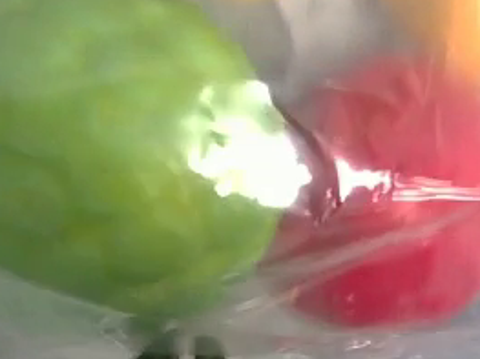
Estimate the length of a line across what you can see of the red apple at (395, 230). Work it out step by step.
True size ≈ 7.1 cm
Edges: (381, 324), (422, 63)
Size in pixels = sqrt((422 - 381)^2 + (324 - 63)^2) = 264 px
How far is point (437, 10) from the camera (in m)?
0.191
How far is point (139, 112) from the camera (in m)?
0.122
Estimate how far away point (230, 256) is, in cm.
13.6
